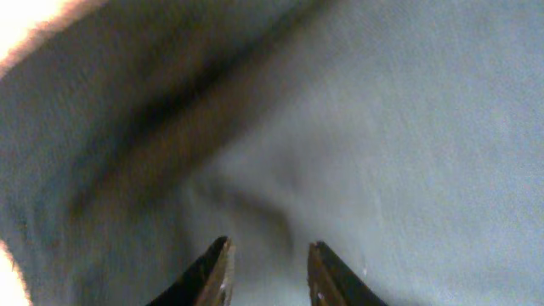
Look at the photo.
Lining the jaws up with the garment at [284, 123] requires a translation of one centimetre right and four centimetres up.
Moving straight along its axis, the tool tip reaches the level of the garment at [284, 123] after three centimetres.
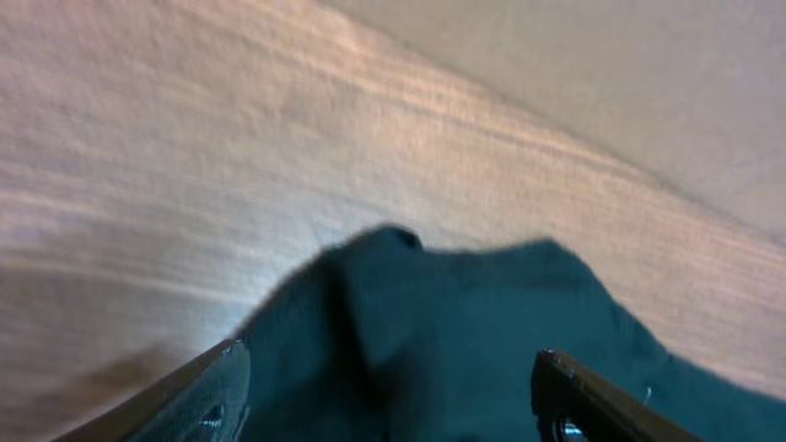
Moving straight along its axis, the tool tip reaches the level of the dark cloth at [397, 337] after six centimetres.
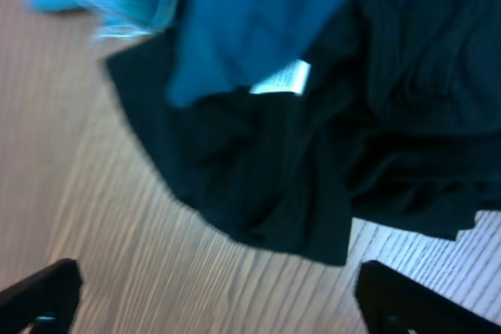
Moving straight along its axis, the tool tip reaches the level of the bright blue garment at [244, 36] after twelve centimetres.
